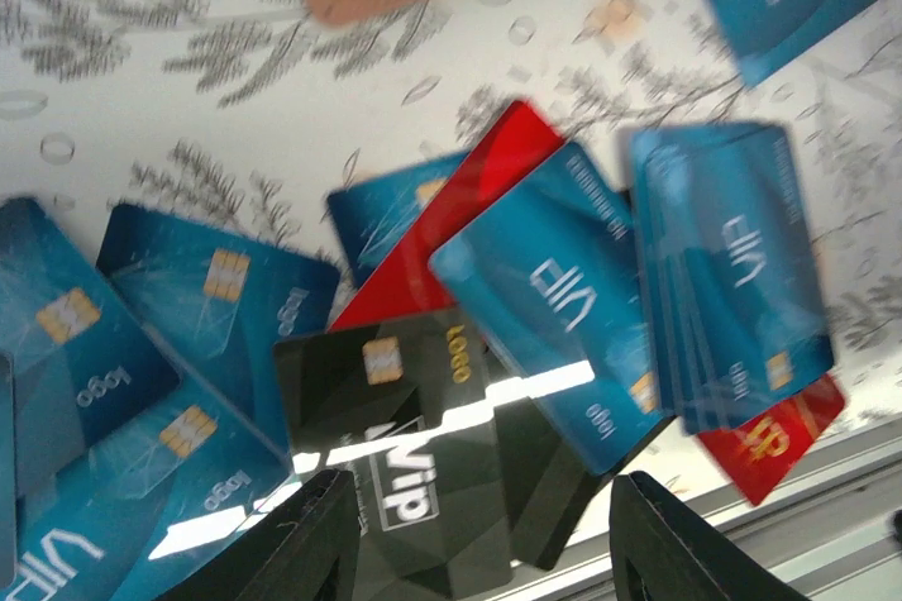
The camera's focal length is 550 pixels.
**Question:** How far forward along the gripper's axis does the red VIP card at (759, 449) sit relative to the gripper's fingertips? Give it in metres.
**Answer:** 0.077 m.

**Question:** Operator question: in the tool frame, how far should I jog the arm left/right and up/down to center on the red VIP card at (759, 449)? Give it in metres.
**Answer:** 0.094 m to the right, 0.053 m down.

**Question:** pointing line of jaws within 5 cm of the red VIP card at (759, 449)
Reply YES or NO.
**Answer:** NO.

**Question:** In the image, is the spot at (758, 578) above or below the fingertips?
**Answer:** Below.

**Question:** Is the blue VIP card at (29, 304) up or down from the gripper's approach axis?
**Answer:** Up.

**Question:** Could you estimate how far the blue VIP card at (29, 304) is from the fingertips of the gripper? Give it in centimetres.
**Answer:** 10.9 cm.

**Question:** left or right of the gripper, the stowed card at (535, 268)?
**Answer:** Right.

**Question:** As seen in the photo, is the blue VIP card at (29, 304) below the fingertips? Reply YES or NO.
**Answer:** NO.

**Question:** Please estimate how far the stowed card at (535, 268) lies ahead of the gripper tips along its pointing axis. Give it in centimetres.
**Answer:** 7.0 cm.

